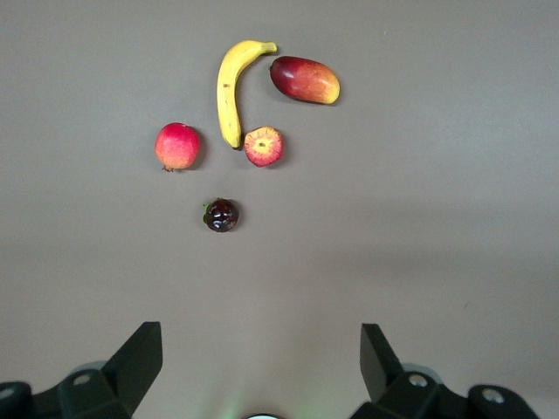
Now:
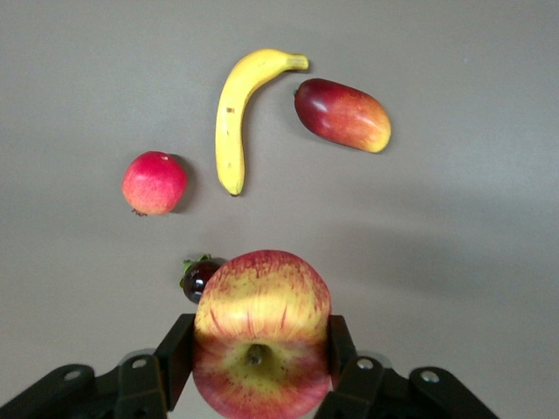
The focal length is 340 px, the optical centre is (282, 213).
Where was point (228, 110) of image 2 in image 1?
[224, 86]
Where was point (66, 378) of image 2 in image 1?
on the gripper
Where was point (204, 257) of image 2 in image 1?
[218, 198]
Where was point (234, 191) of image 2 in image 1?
[235, 144]
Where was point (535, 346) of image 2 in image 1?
[466, 232]
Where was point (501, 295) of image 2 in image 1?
[437, 197]
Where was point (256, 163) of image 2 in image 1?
[248, 124]
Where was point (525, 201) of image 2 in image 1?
[441, 126]
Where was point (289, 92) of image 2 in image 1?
[266, 69]
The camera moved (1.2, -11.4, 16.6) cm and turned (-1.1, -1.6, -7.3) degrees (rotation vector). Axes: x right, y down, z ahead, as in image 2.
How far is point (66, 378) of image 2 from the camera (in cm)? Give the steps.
Same point in image 1: it moves with the camera, so can't triangulate
Depth ≈ 10.2 cm
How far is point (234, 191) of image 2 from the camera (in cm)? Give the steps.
Same point in image 1: (235, 144)
Lens distortion: small
Without the rotation = (235, 144) rotated by (1.1, 1.6, 7.3) degrees = (254, 133)
Shift in y = 133 - 191 = -58 px
Pixels from centre = 133 - 213 = -80 px
Depth = (focal length × move down - pixels from centre × move ahead) / shift = (340 × (-11.4) - (-80) × 16.6) / (-58) = (-3876 - (-1328)) / (-58) = -2548 / (-58) = 43.9 cm
